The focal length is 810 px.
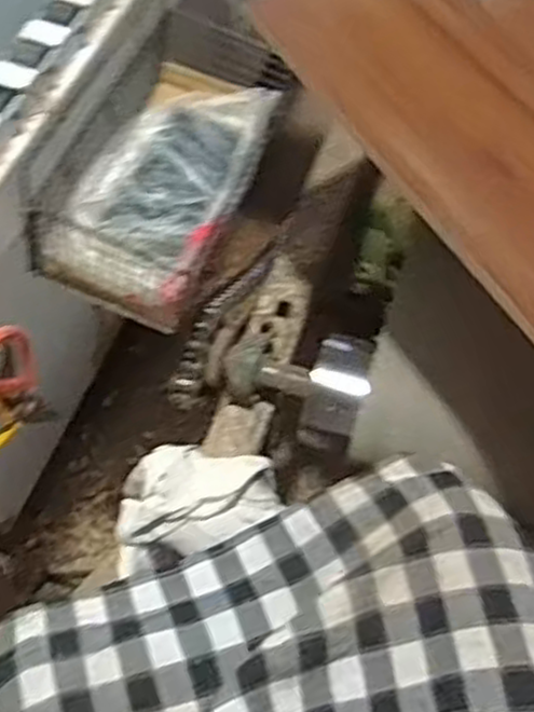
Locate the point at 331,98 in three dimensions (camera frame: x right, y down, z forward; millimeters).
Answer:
(44, -180, 556)

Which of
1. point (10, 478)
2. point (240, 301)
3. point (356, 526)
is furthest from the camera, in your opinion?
point (10, 478)

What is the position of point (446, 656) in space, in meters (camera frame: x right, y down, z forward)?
(0.121, 0.204, 0.574)

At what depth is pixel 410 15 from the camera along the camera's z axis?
1.983ft

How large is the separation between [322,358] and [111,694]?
31.6cm

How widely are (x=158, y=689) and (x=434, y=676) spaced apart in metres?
0.19

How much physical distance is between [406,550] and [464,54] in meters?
0.37

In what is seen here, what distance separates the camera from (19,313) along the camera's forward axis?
1.13 meters

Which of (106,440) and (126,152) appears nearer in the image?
(126,152)

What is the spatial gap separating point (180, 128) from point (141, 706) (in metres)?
0.48

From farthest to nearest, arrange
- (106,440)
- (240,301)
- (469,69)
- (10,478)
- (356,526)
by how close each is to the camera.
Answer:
(106,440), (10,478), (240,301), (356,526), (469,69)

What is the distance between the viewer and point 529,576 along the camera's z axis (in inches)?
23.65

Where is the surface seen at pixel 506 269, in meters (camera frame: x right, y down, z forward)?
(0.147, -0.055, 0.509)

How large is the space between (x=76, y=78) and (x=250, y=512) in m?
0.40

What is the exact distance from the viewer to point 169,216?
675 millimetres

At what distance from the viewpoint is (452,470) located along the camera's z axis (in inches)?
26.34

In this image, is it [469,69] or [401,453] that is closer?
[469,69]

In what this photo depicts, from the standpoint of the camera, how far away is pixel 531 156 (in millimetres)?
566

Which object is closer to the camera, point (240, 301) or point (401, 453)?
point (401, 453)

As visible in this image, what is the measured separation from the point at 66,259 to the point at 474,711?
432 mm

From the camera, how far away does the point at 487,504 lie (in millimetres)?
636

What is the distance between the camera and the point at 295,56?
569mm

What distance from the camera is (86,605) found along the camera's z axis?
0.64m
